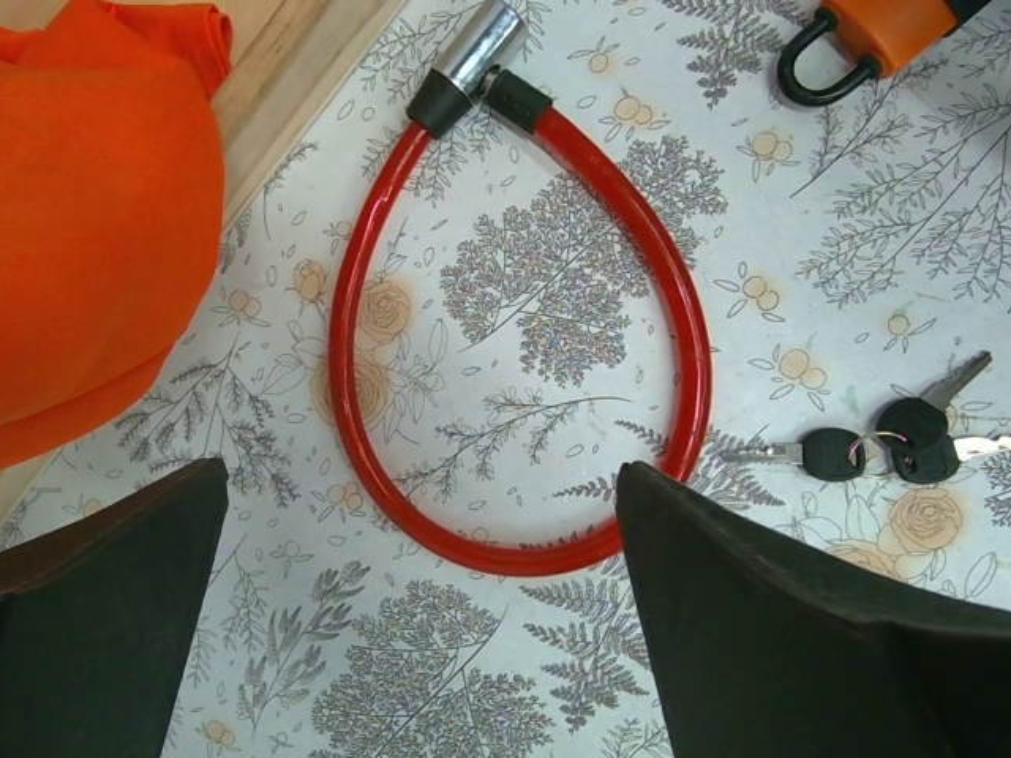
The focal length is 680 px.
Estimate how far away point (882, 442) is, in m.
0.282
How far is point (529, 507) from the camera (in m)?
0.313
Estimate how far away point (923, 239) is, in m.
0.277
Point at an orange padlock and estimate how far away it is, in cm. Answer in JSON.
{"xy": [886, 32], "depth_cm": 26.0}
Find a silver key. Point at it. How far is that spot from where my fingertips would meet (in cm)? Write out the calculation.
Where the fingertips would meet: pixel (421, 472), depth ≈ 14.9 cm
Silver key: pixel (947, 387), depth ≈ 27.6 cm
Ahead = object depth - fingertip depth = 27.6 - 14.9 = 12.7 cm
Right of the fingertips ≈ 21.4 cm
Down from the fingertips ≈ -1.8 cm
Total distance = sqrt(ahead^2 + right^2 + down^2) = sqrt(12.7^2 + 21.4^2 + (-1.8)^2) = 24.9 cm
